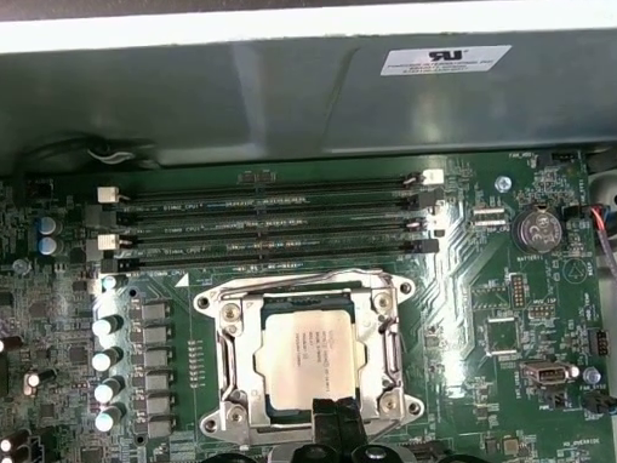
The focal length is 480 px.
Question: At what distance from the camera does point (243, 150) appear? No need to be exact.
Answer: That's 21 centimetres.

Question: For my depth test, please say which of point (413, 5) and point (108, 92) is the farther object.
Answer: Point (108, 92), by depth.

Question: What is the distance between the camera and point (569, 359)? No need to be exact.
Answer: Roughly 23 centimetres.

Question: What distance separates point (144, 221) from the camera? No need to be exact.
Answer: Around 22 centimetres.

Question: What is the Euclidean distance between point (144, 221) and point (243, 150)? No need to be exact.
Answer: 6 centimetres

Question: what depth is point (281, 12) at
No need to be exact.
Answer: It's 8 centimetres away.

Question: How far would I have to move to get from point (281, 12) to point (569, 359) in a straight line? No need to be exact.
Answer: Looks like 22 centimetres.

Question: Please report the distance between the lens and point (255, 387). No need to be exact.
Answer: Depth: 21 centimetres.

